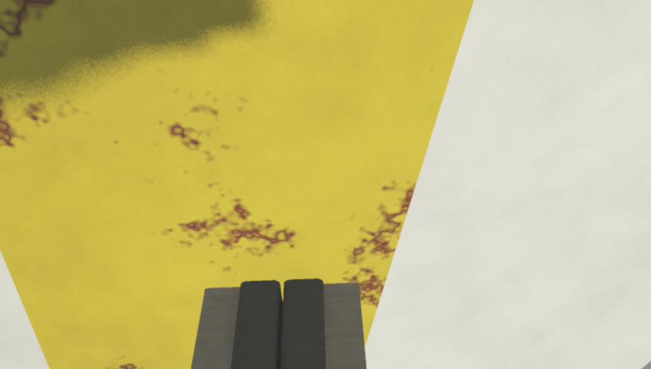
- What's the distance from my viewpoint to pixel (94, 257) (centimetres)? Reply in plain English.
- I'd say 29.8 cm.
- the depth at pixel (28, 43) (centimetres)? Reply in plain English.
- Its depth is about 21.2 cm.
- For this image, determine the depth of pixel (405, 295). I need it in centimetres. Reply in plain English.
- 35.4 cm or so.
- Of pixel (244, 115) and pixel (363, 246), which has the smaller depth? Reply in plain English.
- Pixel (244, 115) is closest.
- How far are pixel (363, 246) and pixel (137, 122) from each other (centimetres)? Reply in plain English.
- It's about 14.7 cm.
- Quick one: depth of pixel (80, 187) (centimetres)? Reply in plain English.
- 26.4 cm.
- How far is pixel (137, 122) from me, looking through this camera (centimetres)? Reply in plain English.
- Its depth is about 24.2 cm.
